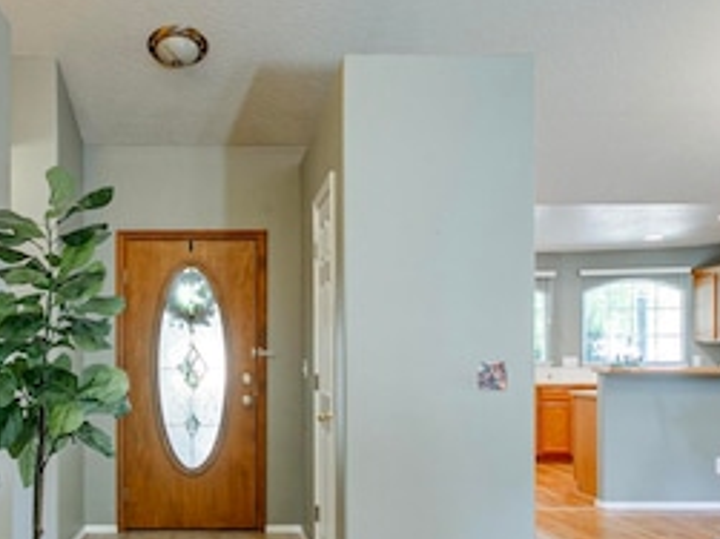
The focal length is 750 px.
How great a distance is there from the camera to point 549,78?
14.4ft

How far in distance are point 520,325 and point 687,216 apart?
4.01m

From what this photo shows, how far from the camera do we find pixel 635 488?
5727 mm

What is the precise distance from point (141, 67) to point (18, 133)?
712 mm

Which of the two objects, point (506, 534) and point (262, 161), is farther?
point (262, 161)

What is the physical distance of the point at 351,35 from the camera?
3.80m

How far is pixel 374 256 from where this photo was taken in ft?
10.4

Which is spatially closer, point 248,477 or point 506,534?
point 506,534

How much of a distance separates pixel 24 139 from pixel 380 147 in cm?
184

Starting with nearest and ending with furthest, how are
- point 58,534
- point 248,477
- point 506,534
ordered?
point 506,534, point 58,534, point 248,477

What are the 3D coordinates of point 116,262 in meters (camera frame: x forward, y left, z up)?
(4.66, 1.57, 0.03)

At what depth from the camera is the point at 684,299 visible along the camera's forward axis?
9.03 meters

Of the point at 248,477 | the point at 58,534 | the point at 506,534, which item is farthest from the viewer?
the point at 248,477

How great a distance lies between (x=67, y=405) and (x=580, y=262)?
307 inches

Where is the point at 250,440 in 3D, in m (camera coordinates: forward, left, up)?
(4.73, 0.73, -1.12)

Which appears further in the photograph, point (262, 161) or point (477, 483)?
point (262, 161)

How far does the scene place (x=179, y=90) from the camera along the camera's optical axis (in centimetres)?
413

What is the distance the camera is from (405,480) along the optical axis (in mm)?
3089

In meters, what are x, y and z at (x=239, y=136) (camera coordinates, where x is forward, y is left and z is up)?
(4.69, 0.77, 0.79)

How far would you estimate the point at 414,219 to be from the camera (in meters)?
3.21

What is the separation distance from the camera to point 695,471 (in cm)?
578

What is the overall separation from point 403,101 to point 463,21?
2.61 ft

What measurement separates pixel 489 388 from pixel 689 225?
15.5 ft
